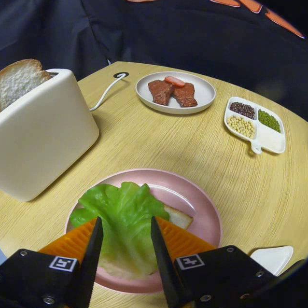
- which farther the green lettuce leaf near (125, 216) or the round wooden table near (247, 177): the round wooden table
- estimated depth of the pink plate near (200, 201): 0.199 m
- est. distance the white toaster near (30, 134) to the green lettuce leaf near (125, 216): 0.168 m
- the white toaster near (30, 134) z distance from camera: 0.155 m
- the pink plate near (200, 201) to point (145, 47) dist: 0.867 m
